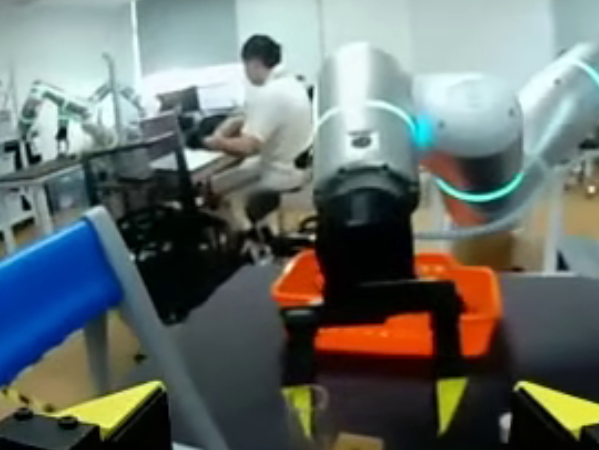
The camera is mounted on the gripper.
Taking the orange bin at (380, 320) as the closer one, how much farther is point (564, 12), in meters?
About 3.92 m.

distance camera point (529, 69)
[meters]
About 4.63 m.

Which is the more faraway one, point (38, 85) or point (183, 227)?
Point (38, 85).

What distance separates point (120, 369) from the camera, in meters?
About 1.94 m.

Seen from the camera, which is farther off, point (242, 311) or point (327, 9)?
Point (327, 9).

